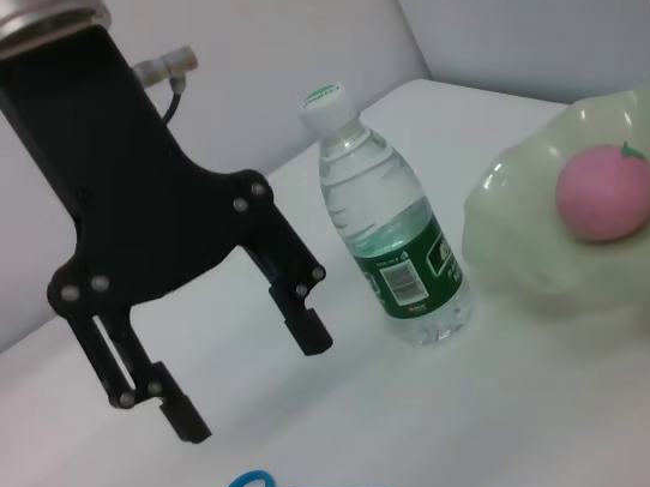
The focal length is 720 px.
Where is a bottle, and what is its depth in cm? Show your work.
Pixel: (377, 204)
Edge pixels: (313, 92), (451, 334)
Size in pixels = √((451 - 313)² + (334 - 92)²) = 279 px
Physical size ≈ 17.9 cm
Depth = focal length × physical size / size in pixels = 720 × 17.9 / 279 = 46.2 cm
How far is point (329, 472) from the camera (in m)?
0.437
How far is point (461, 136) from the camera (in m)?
0.721
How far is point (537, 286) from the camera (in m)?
0.415
